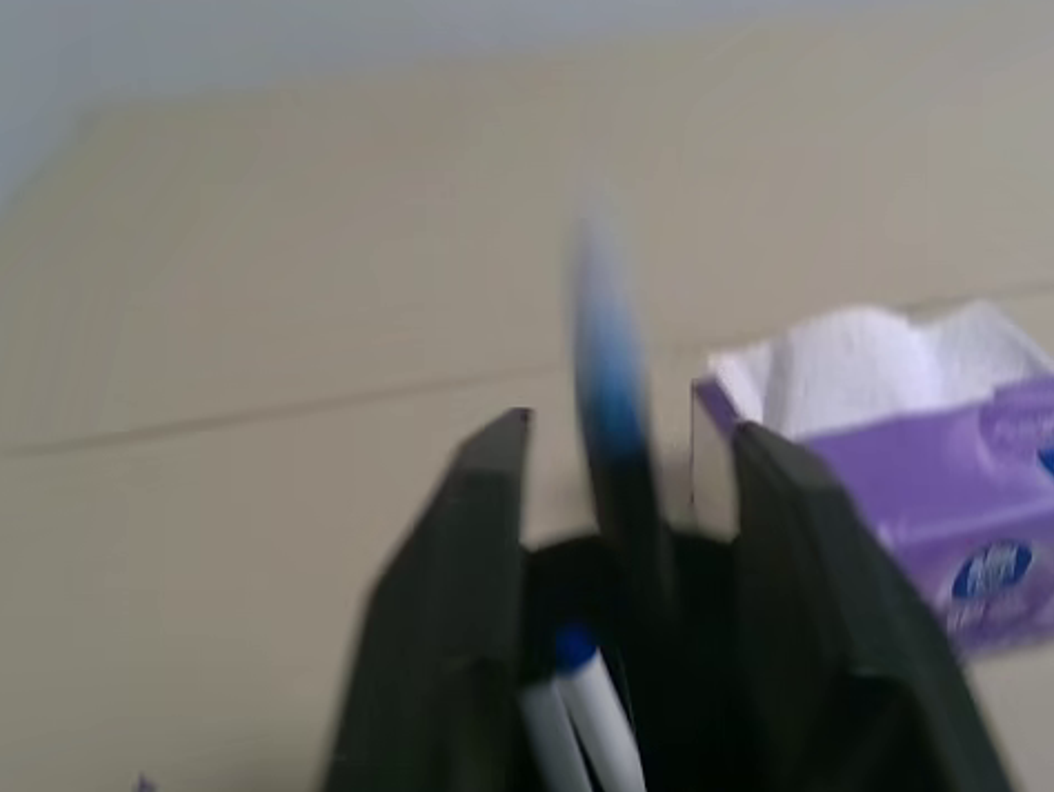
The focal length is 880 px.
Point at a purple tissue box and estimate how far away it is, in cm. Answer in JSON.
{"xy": [1023, 508], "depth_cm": 23.9}
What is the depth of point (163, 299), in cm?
53.3
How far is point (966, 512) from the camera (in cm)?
23.9
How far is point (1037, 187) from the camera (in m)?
0.538
